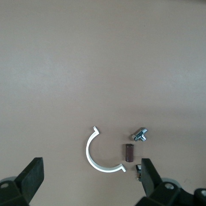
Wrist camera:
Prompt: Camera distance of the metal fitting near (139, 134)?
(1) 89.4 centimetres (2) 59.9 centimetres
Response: 2

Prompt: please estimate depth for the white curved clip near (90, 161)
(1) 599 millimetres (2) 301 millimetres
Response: 1

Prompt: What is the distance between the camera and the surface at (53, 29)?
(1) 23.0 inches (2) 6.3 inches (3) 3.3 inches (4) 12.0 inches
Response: 1

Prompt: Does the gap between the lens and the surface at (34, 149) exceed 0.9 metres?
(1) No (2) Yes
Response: 1

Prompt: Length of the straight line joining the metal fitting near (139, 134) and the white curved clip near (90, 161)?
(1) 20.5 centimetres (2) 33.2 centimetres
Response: 1

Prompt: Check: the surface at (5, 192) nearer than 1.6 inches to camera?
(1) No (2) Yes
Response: 1

